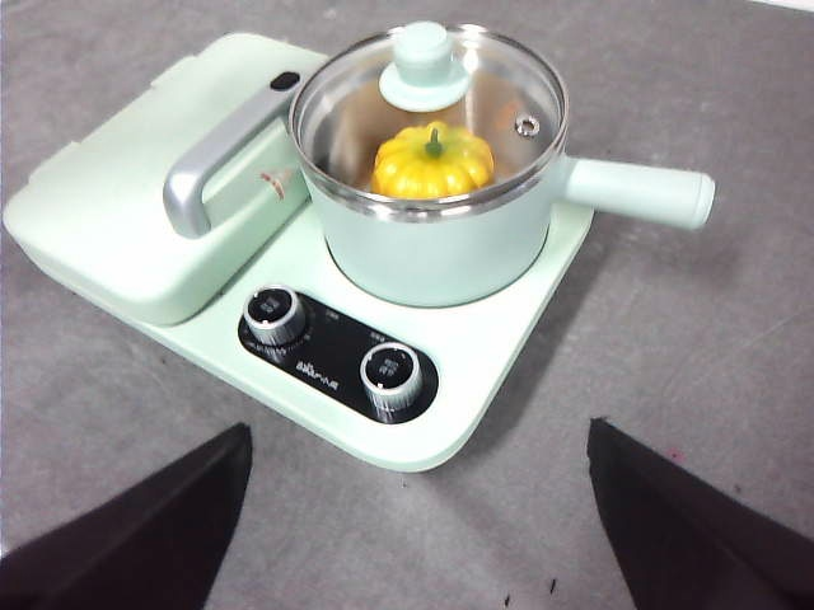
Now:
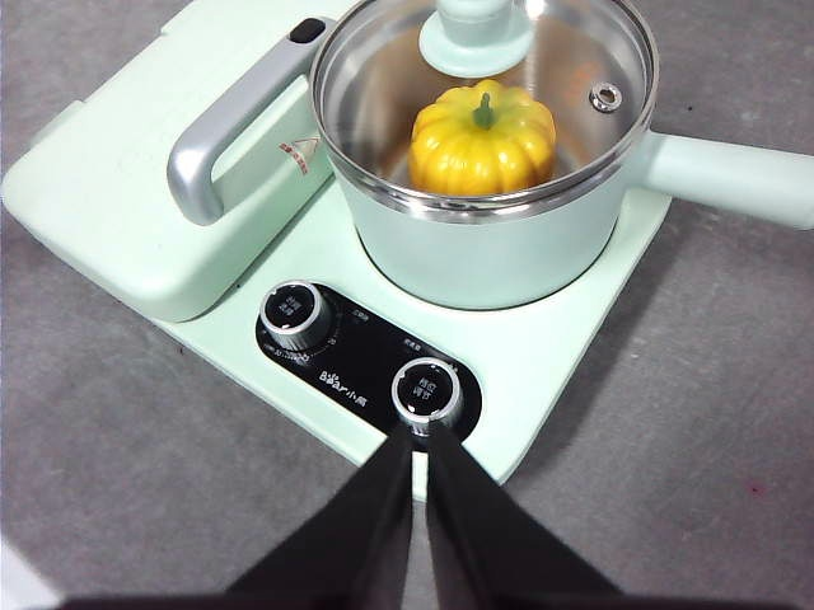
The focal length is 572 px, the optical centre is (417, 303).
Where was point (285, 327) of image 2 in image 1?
[265, 322]
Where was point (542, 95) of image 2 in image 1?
[480, 131]
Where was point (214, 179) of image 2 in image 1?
[203, 200]
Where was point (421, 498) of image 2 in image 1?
[386, 463]
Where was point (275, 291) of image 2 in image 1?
[256, 294]
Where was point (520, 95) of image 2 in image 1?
[462, 132]
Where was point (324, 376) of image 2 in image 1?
[301, 366]
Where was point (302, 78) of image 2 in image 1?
[279, 119]
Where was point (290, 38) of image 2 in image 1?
[270, 87]
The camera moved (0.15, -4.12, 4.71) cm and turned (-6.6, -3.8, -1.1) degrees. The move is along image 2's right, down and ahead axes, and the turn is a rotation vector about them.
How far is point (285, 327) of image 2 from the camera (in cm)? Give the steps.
In image 1: (265, 322)
Lens distortion: small
Corrected for the turn = (265, 322) rotated by (6.6, 3.8, 1.1) degrees = (305, 254)
Parallax in y = 254 - 327 = -73 px
Pixels from centre = 254 - 303 = -49 px
Depth = (focal length * move down - pixels from centre * move ahead) / parallax = (572 * (-4.12) - (-49) * 4.71) / (-73) = (-2356.64 - (-230.79)) / (-73) = -2125.85 / (-73) = 29.1 cm
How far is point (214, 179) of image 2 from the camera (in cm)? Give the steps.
In image 1: (203, 200)
Lens distortion: small
Corrected for the turn = (203, 200) rotated by (6.6, 3.8, 1.1) degrees = (243, 130)
Parallax in y = 130 - 179 = -49 px
Pixels from centre = 130 - 303 = -173 px
Depth = (focal length * move down - pixels from centre * move ahead) / parallax = (572 * (-4.12) - (-173) * 4.71) / (-49) = (-2356.64 - (-814.83)) / (-49) = -1541.81 / (-49) = 31.5 cm
